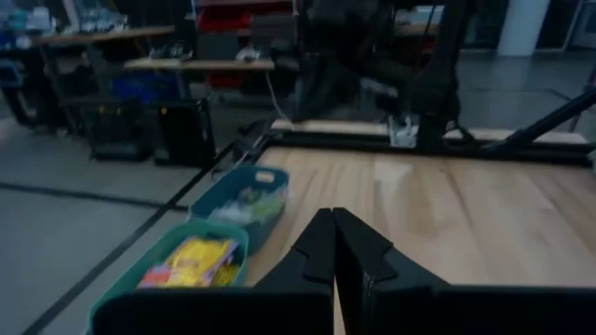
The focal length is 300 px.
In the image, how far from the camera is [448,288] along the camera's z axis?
36 millimetres

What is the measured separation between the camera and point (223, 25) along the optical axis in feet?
10.510

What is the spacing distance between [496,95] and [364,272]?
437.4cm

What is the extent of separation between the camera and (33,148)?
293.4 centimetres

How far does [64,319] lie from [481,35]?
19.217 ft

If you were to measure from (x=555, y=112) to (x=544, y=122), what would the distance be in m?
0.026

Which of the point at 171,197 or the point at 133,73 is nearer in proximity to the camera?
the point at 171,197

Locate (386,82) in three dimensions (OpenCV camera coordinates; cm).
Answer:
(9.4, -9.5, 32.5)

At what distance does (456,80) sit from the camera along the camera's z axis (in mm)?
572

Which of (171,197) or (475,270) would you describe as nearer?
(475,270)

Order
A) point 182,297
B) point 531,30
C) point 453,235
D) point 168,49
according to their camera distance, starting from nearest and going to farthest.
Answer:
point 182,297 < point 453,235 < point 168,49 < point 531,30

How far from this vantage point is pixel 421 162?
0.616 metres

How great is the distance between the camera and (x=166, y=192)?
2.150 meters

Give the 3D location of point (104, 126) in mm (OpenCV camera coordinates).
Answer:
(-1641, -374, 2515)

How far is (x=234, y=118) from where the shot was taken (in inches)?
131.93

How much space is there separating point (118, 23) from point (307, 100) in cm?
375.3

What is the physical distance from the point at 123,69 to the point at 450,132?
3.126m

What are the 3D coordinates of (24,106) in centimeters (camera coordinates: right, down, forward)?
(-291.0, -67.8, 315.7)

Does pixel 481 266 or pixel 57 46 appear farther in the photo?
pixel 57 46

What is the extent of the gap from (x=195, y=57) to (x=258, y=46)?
1.843ft

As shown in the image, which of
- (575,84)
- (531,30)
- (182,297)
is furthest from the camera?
(531,30)

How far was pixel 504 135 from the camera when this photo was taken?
2.265ft

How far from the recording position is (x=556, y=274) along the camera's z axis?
0.353 m
